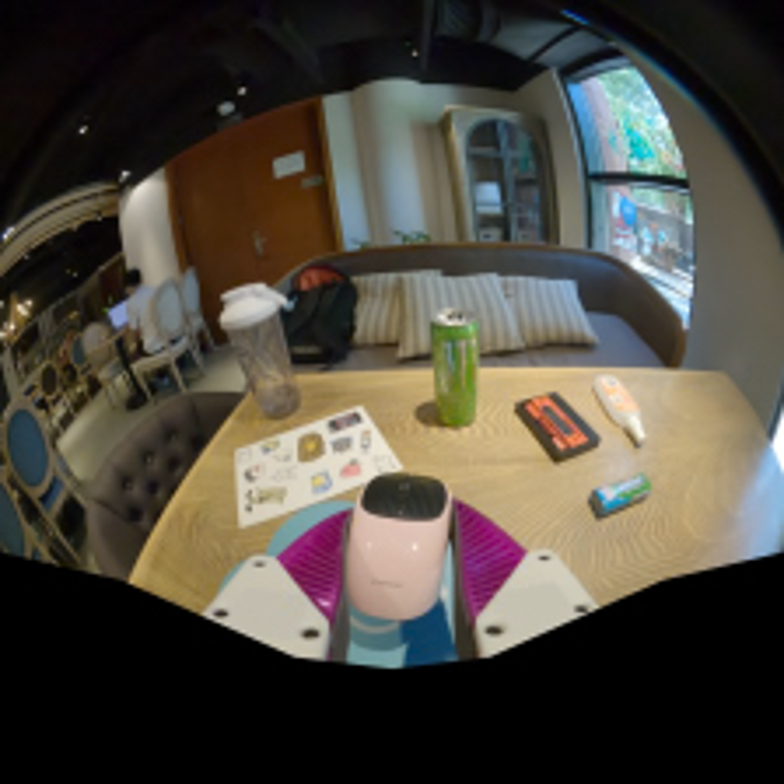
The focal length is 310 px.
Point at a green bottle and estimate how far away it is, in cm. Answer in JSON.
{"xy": [456, 337], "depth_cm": 33.9}
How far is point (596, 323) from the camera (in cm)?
108.3
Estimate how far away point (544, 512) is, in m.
0.28
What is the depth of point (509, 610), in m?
0.06
